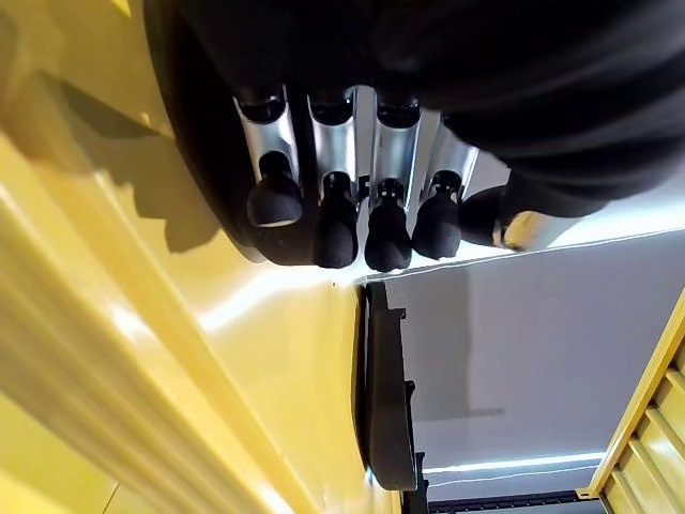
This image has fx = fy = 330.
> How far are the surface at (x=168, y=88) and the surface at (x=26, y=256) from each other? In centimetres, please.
6.5 centimetres
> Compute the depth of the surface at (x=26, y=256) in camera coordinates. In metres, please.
0.066 metres
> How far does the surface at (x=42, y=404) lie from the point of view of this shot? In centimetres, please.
9.4 centimetres
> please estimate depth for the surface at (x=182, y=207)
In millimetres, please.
105 millimetres
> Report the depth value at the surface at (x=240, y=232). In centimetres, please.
13.9 centimetres
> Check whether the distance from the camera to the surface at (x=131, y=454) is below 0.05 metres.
no
